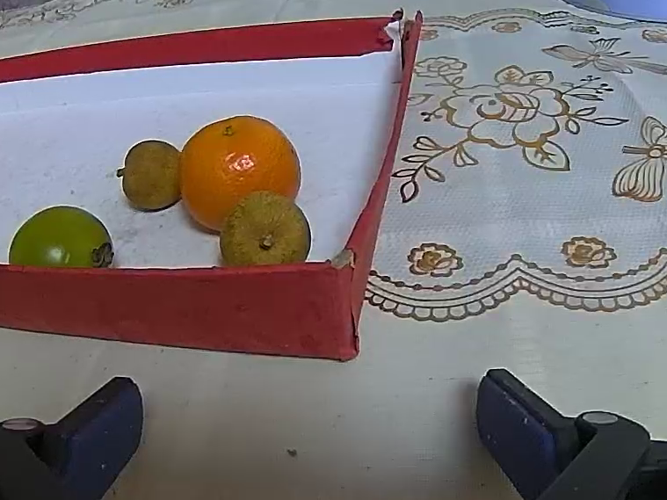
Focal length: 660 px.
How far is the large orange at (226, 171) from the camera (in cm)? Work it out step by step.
Physical span ≈ 4.2 cm
Edge pixels: (181, 190), (291, 145)
Span in the image = sqrt((291 - 181)^2 + (190 - 145)^2) = 119 px
Depth = focal length * physical span / span in the image = 660 * 4.2 / 119 = 23.3 cm
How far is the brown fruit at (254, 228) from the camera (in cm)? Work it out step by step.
Physical span ≈ 2.7 cm
Edge pixels: (220, 230), (308, 225)
Span in the image = sqrt((308 - 220)^2 + (230 - 225)^2) = 88 px
Depth = focal length * physical span / span in the image = 660 * 2.7 / 88 = 20.3 cm
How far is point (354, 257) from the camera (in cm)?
16.8
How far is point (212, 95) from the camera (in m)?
0.339
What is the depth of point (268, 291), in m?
0.168
